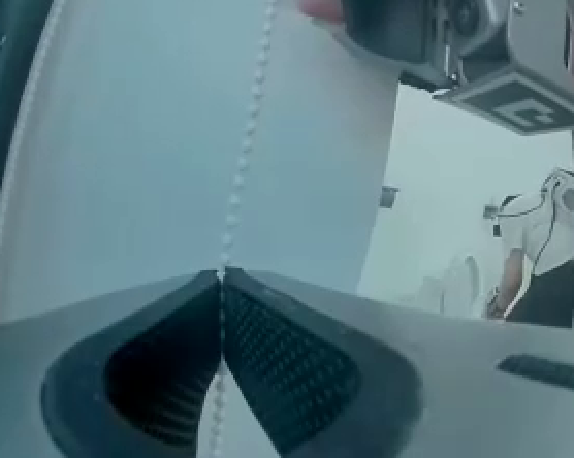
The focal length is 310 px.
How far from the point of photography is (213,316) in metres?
0.11

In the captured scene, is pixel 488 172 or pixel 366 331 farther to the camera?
pixel 488 172

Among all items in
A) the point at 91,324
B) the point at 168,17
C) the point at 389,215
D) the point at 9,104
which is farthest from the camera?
the point at 389,215

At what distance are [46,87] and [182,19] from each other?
0.09 meters

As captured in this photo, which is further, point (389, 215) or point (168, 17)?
point (389, 215)

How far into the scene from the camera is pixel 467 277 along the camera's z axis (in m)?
2.06

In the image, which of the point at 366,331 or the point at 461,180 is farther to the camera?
the point at 461,180

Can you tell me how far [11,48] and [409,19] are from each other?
197mm

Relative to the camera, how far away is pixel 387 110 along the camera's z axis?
0.619ft

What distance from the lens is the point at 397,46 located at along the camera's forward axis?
0.13m

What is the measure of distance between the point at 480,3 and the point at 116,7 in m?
0.18

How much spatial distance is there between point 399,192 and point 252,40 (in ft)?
6.41

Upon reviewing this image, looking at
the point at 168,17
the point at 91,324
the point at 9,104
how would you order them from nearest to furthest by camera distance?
the point at 91,324, the point at 9,104, the point at 168,17

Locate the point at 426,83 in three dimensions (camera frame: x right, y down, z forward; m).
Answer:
(0.077, -0.071, 0.151)

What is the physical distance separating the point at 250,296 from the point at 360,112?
5.28 inches

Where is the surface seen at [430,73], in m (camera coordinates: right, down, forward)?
(0.075, -0.071, 0.140)

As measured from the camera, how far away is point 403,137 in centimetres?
191.1

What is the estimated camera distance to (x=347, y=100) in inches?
7.01

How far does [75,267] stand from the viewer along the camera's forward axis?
149 mm

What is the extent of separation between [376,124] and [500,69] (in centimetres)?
8.4

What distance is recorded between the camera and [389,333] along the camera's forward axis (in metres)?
0.08

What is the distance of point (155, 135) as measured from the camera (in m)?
0.14

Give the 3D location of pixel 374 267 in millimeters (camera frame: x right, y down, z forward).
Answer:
(531, 241, 2003)
